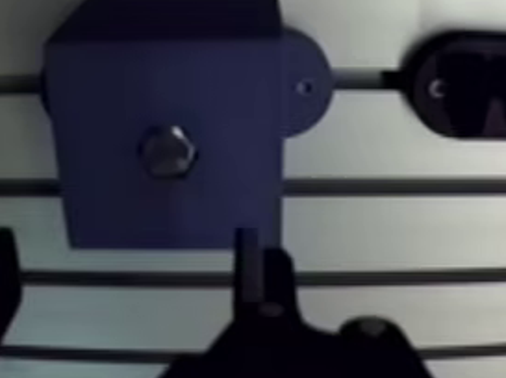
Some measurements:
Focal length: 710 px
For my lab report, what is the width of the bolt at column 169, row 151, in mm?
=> 18 millimeters
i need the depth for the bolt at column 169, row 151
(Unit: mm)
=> 225 millimeters
